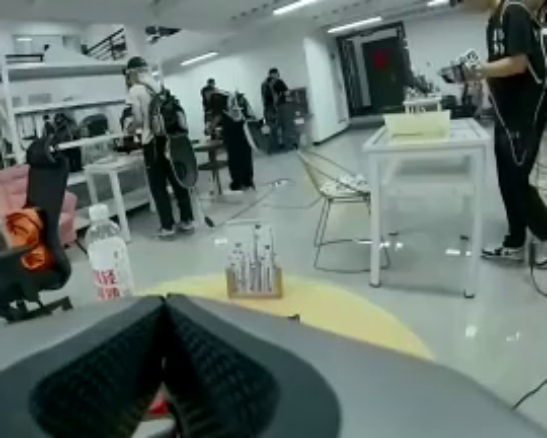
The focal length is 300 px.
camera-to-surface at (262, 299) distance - 0.58 m.
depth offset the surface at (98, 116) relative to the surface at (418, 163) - 0.95 m.
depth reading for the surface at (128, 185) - 3.31 m.
